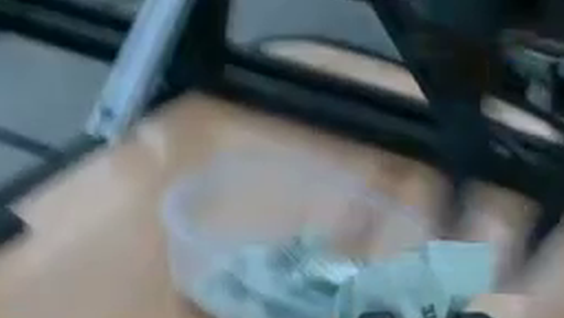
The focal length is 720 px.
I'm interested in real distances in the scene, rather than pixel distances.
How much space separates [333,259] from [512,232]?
5.49 inches

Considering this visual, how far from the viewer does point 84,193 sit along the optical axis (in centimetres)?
41.7

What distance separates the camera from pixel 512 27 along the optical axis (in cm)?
20.0

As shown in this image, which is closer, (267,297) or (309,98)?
(267,297)

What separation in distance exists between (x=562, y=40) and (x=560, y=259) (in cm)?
27.0

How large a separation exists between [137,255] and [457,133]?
20.8 centimetres

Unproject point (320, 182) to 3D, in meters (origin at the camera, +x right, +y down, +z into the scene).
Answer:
(0.027, 0.016, 0.467)

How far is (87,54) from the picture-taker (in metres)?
0.602

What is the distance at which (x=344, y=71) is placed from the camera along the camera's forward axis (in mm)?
626

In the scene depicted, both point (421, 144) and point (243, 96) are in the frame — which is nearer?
point (421, 144)

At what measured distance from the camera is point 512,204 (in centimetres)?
48.0

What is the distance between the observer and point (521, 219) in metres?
0.464

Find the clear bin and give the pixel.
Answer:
(285, 248)

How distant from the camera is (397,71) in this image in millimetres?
642

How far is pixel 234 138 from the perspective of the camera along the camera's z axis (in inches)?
19.90

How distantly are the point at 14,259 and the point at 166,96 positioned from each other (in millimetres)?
223

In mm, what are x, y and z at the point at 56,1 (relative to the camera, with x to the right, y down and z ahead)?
(-188, -131, 634)

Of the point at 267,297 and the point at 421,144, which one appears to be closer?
the point at 267,297
